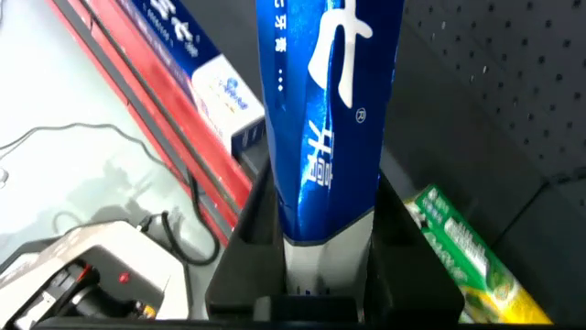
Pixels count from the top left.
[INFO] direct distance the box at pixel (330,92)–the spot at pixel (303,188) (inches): 0.9
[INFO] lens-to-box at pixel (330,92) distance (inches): 2.4
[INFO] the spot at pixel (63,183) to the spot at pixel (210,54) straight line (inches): 46.6
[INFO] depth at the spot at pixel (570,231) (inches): 13.8
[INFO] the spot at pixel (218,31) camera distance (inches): 14.0
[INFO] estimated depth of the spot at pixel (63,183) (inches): 45.4
